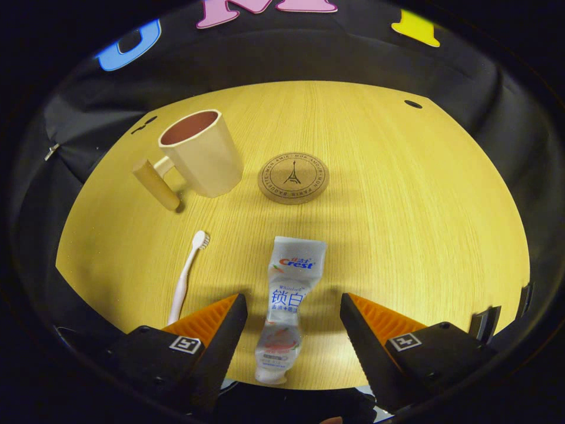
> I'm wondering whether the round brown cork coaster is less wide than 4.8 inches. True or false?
true
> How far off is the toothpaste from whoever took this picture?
6.0 inches
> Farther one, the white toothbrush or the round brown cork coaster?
the round brown cork coaster
